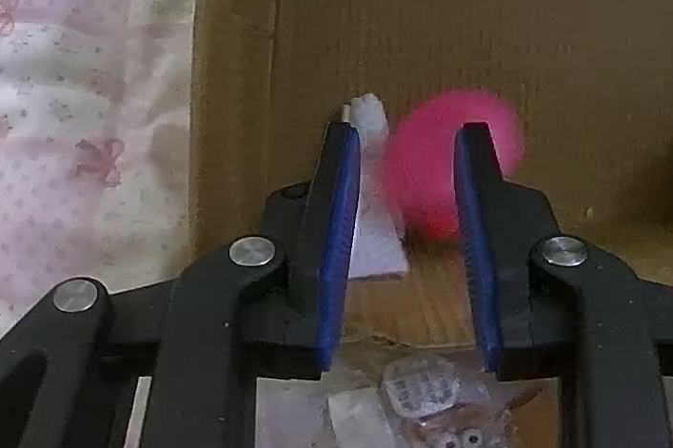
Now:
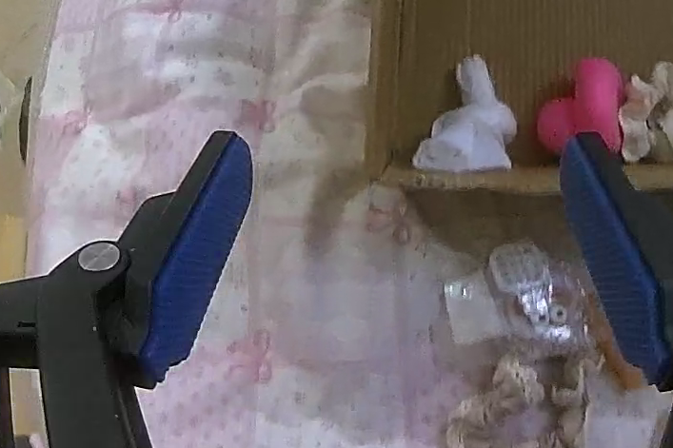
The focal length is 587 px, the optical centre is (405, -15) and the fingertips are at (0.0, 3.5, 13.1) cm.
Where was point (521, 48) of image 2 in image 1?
[430, 85]
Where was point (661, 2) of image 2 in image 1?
[613, 23]
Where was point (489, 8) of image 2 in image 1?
[390, 28]
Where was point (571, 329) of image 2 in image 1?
out of view
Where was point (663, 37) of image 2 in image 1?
[614, 71]
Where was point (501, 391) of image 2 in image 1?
out of view
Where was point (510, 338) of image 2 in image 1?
out of view
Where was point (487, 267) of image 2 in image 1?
[382, 386]
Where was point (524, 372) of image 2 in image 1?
out of view
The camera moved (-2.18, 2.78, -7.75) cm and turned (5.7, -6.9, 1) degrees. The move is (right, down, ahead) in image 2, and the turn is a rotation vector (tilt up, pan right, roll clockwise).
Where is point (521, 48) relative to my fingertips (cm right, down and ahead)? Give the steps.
In image 1: (430, 85)
Lens distortion: small
Without the rotation = (430, 85) rotated by (-5.7, 6.9, -1) degrees = (505, 147)
Shift in y = 147 - 48 = 99 px
Pixels from centre = 147 - (-15) = 162 px
Depth = (focal length * move down - pixels from centre * move ahead) / shift = (587 * 2.78 - 162 * (-7.75)) / 99 = (1631.86 - (-1255.5)) / 99 = 2887.36 / 99 = 29.2 cm
Right of the camera = (x - centre x) * depth / focal length = (521 - 405) * 29.2 / 587 = 5.8 cm
Down from the camera = (y - centre y) * depth / focal length = (48 - (-15)) * 29.2 / 587 = 3.1 cm
From the fingertips = (right, down, depth) - fingertips = (5.8, 3.1, 29.2) - (0.0, 3.5, 13.1) = (5.8, -0.4, 16.1) cm
Between the fingers? no
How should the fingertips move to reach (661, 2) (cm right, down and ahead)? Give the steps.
In image 1: (613, 23)
Lens distortion: large, but it mostly cancels out here
Without the rotation = (613, 23) rotated by (-5.7, 6.9, -1) degrees = (701, 81)
Shift in y = 81 - 2 = 79 px
Pixels from centre = 81 - (-15) = 96 px
Depth = (focal length * move down - pixels from centre * move ahead) / shift = (587 * 2.78 - 96 * (-7.75)) / 79 = (1631.86 - (-744)) / 79 = 2375.86 / 79 = 30.1 cm
Right of the camera ~ 14.0 cm
Down from the camera ~ 0.9 cm
From the fingertips = (right, down, depth) - fingertips = (14.0, 0.9, 30.1) - (0.0, 3.5, 13.1) = (14.0, -2.6, 17.0) cm
Between the fingers? no
